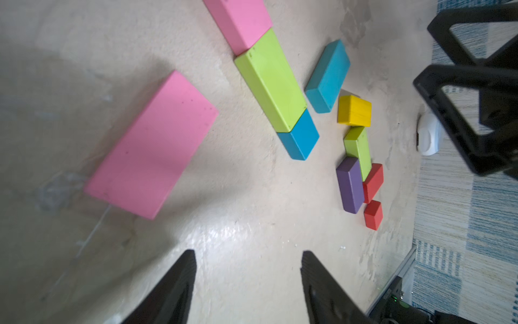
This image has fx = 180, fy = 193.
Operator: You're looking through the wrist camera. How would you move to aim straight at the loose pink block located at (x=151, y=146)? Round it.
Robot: 4 cm to the left / 6 cm up
